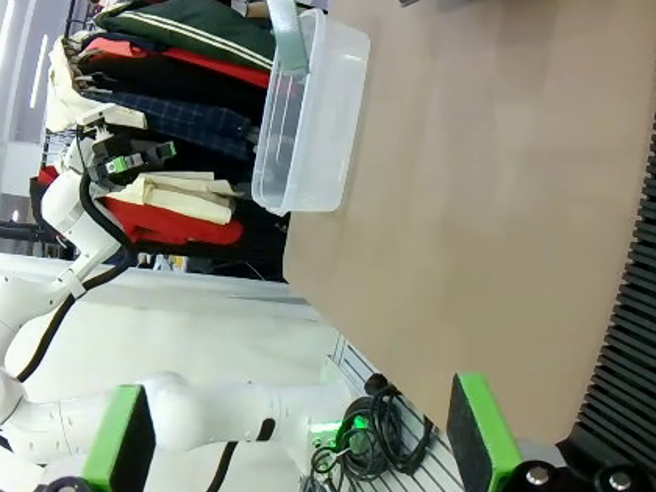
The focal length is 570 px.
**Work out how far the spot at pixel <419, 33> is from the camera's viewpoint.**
Approximately 2.4 ft.

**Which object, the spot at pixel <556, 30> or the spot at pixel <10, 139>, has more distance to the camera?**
The spot at pixel <10, 139>.

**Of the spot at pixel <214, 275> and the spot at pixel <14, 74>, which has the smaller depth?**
The spot at pixel <214, 275>.

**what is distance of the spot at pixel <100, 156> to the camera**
Approximately 3.1 ft.

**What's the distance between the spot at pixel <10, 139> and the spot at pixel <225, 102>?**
Approximately 14.9 ft.

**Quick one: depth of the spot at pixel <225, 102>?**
Approximately 6.2 ft.

